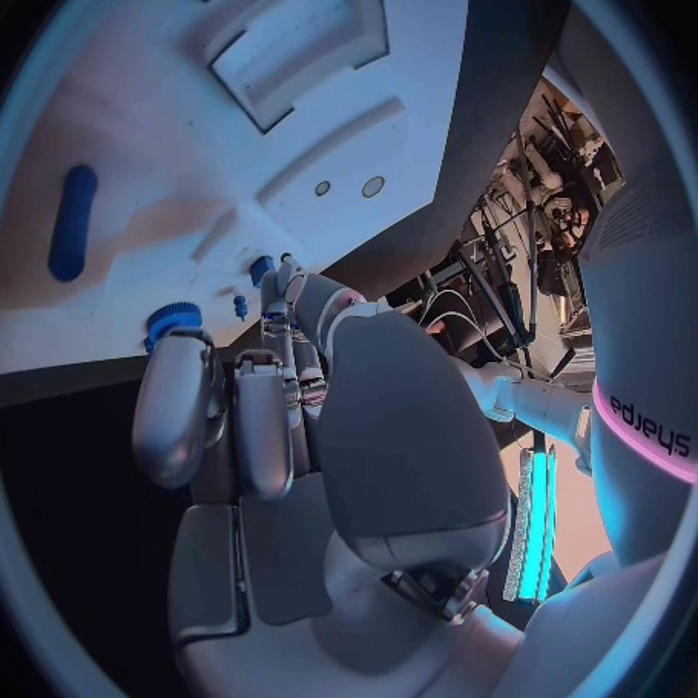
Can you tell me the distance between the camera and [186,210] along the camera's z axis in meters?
0.10

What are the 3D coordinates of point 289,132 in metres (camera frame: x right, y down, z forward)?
(-0.034, -0.100, 0.092)

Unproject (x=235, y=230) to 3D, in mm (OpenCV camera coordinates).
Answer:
(-87, -73, 136)

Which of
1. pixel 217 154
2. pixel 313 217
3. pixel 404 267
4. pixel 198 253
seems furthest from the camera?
pixel 404 267

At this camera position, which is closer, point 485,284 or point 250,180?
point 250,180

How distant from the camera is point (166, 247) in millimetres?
106

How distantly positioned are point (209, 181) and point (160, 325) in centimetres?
13.5

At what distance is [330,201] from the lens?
0.16 metres

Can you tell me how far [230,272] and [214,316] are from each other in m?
0.09

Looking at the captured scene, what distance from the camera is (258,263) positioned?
177 mm

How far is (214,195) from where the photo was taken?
0.10 m

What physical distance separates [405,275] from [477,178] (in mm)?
334

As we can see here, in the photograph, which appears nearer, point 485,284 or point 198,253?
point 198,253

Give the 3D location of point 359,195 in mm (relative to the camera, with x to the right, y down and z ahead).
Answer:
(10, -111, 168)

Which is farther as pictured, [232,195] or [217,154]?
[232,195]

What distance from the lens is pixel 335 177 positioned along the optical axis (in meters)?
0.14

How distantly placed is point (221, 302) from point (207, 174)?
0.495 feet

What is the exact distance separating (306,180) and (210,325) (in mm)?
209

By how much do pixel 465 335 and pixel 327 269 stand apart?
145.6 cm

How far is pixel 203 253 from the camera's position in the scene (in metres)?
0.14

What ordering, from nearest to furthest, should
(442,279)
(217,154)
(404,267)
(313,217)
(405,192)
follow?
1. (217,154)
2. (313,217)
3. (405,192)
4. (404,267)
5. (442,279)

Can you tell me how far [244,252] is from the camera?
0.531 feet

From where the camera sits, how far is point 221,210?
0.11 meters
